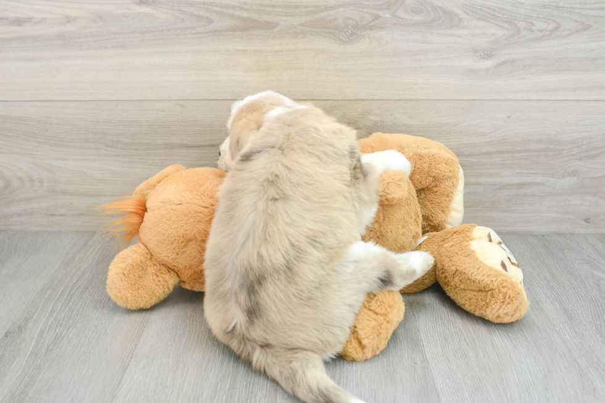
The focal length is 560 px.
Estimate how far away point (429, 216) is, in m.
0.68
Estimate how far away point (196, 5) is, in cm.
67.4
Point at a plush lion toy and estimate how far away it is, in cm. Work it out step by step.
Location: (394, 229)
Opposite edges: (116, 232), (508, 250)
Size in pixels = sqrt((508 - 116)^2 + (250 - 232)^2) = 392 px
Physical size: about 44.0 cm
Distance = focal length * physical size / size in pixels = 560 * 44.0 / 392 = 62.9 cm
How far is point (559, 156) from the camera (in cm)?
74.4
